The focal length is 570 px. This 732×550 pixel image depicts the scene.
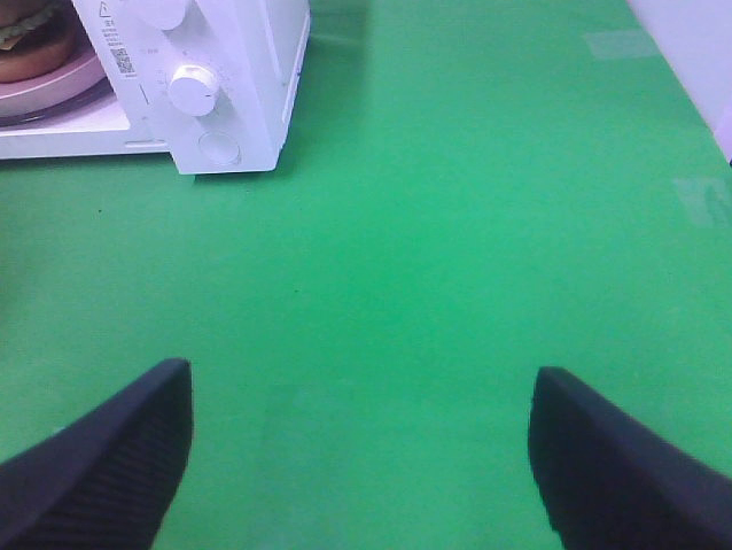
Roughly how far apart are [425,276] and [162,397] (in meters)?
0.364

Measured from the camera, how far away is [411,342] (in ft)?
1.376

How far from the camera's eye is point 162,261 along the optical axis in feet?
1.598

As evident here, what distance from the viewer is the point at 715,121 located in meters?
0.531

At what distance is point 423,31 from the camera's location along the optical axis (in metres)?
0.680

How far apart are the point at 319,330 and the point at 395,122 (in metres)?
0.253

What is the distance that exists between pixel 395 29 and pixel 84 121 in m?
0.368

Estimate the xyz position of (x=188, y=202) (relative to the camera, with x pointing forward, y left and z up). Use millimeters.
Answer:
(529, 163, 67)

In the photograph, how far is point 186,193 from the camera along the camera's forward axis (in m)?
0.536

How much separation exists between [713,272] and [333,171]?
32.4cm

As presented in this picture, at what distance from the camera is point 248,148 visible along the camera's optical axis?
0.498 m

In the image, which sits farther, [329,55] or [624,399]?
[329,55]

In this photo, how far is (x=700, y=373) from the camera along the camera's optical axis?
0.386 metres

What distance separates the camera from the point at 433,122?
57.3 centimetres

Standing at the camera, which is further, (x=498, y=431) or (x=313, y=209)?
(x=313, y=209)

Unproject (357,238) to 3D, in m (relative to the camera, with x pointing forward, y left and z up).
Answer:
(0.484, 0.007, 0.031)
